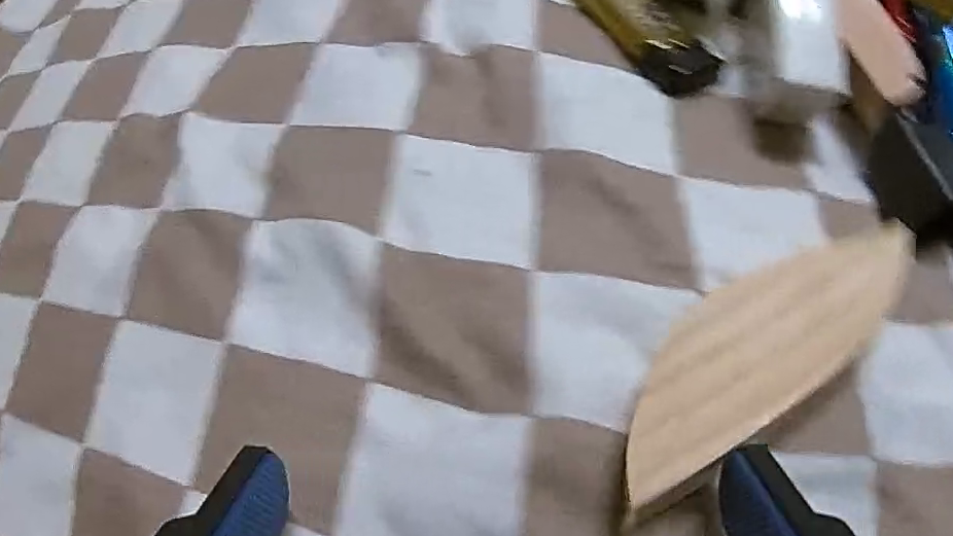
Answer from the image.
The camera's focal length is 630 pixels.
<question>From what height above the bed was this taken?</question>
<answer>13.3 cm</answer>
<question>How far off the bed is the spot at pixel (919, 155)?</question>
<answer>1.6 cm</answer>
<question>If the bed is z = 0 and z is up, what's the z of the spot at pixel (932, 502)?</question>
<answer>0.0 cm</answer>
